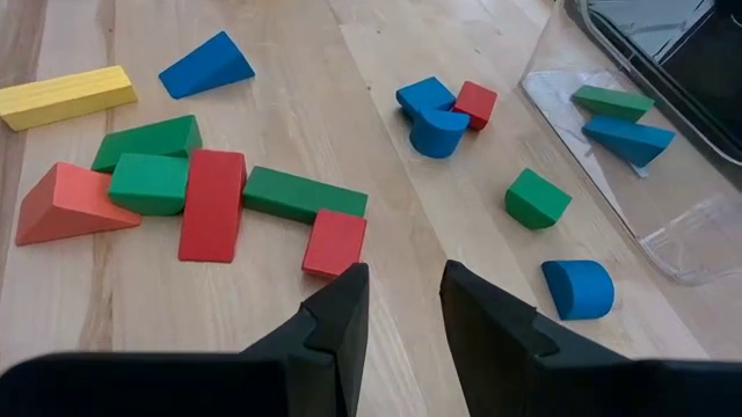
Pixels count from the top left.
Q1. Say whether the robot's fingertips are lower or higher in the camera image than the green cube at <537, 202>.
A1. lower

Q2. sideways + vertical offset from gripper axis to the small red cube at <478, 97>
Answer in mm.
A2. right by 72 mm, up by 34 mm

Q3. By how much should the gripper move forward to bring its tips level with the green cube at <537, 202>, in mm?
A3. about 145 mm

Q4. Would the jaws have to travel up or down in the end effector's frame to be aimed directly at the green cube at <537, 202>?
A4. down

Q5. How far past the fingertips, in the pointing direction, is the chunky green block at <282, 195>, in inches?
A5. about 5 in

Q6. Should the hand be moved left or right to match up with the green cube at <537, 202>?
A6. right

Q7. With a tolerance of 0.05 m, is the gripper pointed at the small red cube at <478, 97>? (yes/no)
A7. no

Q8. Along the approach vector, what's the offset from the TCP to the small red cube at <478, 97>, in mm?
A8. about 220 mm

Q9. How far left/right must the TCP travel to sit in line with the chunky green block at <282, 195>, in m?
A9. left by 0.07 m

